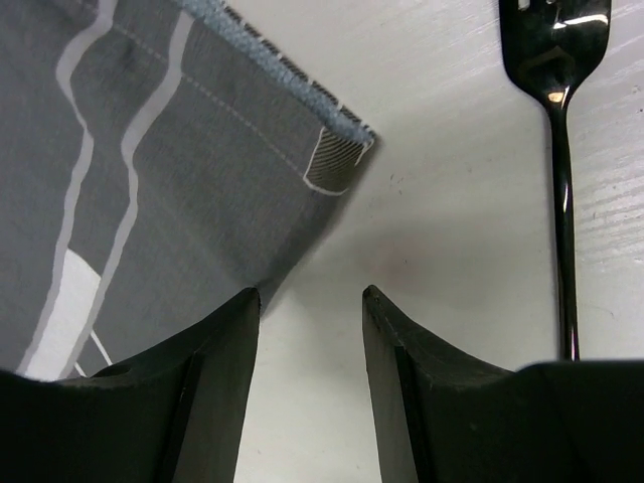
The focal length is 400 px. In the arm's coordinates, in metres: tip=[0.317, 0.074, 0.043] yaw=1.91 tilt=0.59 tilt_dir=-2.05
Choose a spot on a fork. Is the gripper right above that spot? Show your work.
Fork: pixel (553, 39)
Spot straight below the gripper: (324, 278)
Gap right in the image ≈ 0.064 m
Gap up in the image ≈ 0.086 m
Image right, in the arm's axes = (cos(yaw), sin(yaw)) = (cos(1.91), sin(1.91)) = (-0.333, 0.943)
Image up, in the arm's axes = (-sin(yaw), cos(yaw)) = (-0.943, -0.333)
Move = gap right · image right + gap up · image up = 0.064 · (-0.333, 0.943) + 0.086 · (-0.943, -0.333) = (-0.102, 0.032) m
New position = tip + move = (0.317, 0.074) + (-0.102, 0.032) = (0.215, 0.106) m
Length of the move = √((-0.102)² + 0.032²) = 0.107 m
Lined up (within 0.02 m)? 0.107 ≥ 0.02, so no
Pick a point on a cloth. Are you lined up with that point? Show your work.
Cloth: pixel (177, 163)
Spot straight below the gripper: (324, 278)
Gap right in the image ≈ -0.061 m
Gap up in the image ≈ 0.044 m
Image right, in the arm's axes = (cos(yaw), sin(yaw)) = (cos(1.91), sin(1.91)) = (-0.333, 0.943)
Image up, in the arm's axes = (-sin(yaw), cos(yaw)) = (-0.943, -0.333)
Move = gap right · image right + gap up · image up = -0.061 · (-0.333, 0.943) + 0.044 · (-0.943, -0.333) = (-0.021, -0.072) m
New position = tip + move = (0.317, 0.074) + (-0.021, -0.072) = (0.296, 0.002) m
Length of the move = √((-0.021)² + (-0.072)²) = 0.075 m
Lined up (within 0.02 m)? 0.075 ≥ 0.02, so no
